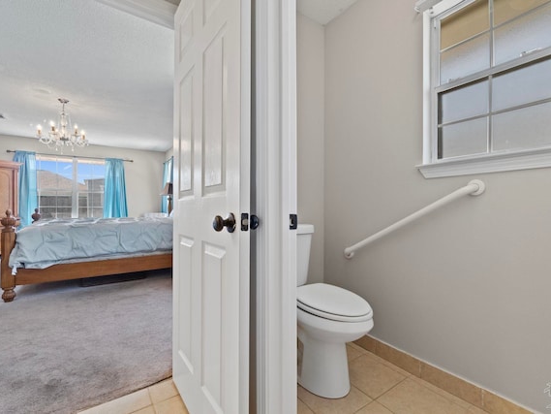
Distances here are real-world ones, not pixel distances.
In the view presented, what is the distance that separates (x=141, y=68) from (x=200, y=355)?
9.73ft

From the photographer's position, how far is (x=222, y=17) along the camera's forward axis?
2.94 feet

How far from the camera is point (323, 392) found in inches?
49.7

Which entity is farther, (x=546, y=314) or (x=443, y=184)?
(x=443, y=184)

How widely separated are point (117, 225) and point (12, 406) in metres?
2.19

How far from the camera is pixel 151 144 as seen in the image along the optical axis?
620 centimetres

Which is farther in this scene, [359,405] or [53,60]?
[53,60]

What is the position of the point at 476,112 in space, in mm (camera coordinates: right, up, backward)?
(1009, 469, -1252)

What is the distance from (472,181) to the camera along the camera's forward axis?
1.18 m

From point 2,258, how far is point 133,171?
14.2 ft

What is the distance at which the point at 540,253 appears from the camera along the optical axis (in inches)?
39.4

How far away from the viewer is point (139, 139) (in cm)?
570

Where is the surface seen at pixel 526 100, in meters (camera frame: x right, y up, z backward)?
(1.10, 0.46, -1.08)

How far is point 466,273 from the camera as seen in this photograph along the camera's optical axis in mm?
1215

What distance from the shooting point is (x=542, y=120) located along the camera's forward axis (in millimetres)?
1033

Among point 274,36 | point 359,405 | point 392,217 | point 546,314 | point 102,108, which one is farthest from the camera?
point 102,108

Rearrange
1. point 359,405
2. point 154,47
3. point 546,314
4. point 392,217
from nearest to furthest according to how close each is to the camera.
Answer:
point 546,314
point 359,405
point 392,217
point 154,47

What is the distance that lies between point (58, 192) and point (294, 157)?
6968 mm

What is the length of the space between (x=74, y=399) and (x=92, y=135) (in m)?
5.45

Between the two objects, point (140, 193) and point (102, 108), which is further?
point (140, 193)

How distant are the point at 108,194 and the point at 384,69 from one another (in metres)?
6.53

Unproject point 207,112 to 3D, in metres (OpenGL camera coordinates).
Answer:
(-0.26, 0.36, -1.02)

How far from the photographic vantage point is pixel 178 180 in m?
1.33
